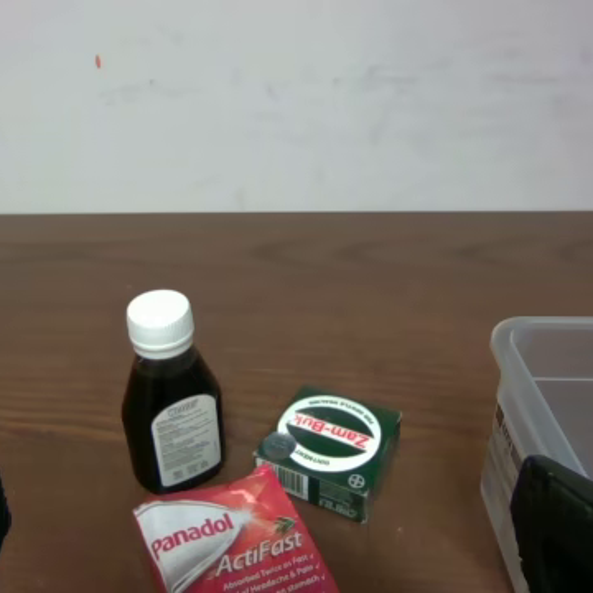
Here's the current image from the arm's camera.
> Does the green Zam-Buk box at (328,447) appear to the left or to the right of the packet at (229,542) in the frame?
right
> From the packet at (229,542), which vertical direction in the image leads to the white cap at (160,320)? Say up or down.
up
> Regarding the picture, is the packet at (229,542) down or up from the bottle at (170,406)?
down
> If the robot moves its gripper to the left, does the gripper head toward the bottle at (170,406)?
yes
> Tell me which way the white cap at (160,320) should move sideways to be centred in the frame.
right
> Moving the packet at (229,542) toward the green Zam-Buk box at (328,447): up or down, as seen in the picture?
up
> Is a 200mm forward movement of the gripper going to undershoot the green Zam-Buk box at (328,447) with the fingertips?
no
